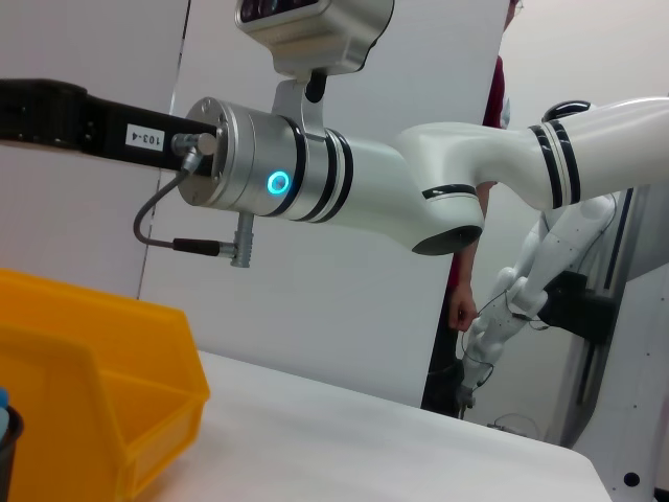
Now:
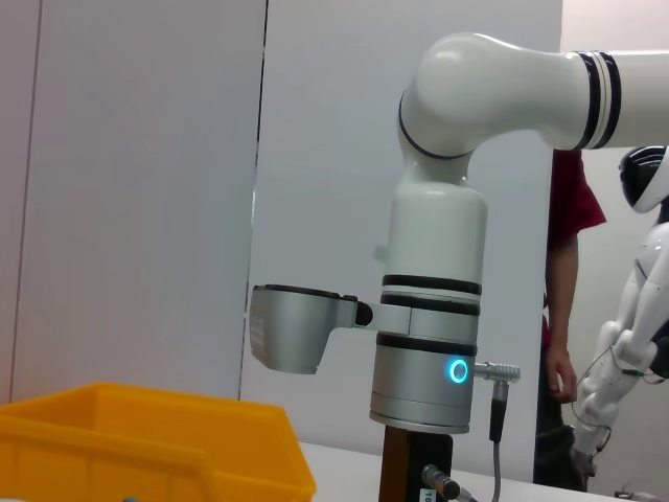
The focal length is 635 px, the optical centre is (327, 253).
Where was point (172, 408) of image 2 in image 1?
[61, 300]
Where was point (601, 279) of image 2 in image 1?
[506, 227]
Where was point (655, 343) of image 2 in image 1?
[547, 292]
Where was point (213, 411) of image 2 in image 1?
[107, 308]
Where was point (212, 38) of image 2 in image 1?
out of view
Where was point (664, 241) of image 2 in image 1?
hidden
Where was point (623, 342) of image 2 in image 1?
[517, 288]
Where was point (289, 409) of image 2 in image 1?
[189, 317]
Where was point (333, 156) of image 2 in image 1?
[267, 57]
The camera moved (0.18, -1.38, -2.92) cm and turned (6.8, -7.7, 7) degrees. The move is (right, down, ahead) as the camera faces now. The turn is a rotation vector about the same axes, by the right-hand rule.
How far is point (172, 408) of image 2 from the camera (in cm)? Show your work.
Match in image 1: (61, 300)
Lens distortion: small
Without the rotation = (61, 300) rotated by (-6.8, 7.7, -7) degrees = (164, 399)
Shift in y = 399 - 408 = -9 px, too small to triangulate
Depth ≈ 56.4 cm
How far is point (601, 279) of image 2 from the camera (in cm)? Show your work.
Match in image 1: (506, 227)
Lens distortion: small
Without the rotation = (506, 227) rotated by (-6.8, 7.7, -7) degrees = (602, 275)
Shift in y = 275 - 279 = -4 px, too small to triangulate
Depth ≈ 249.4 cm
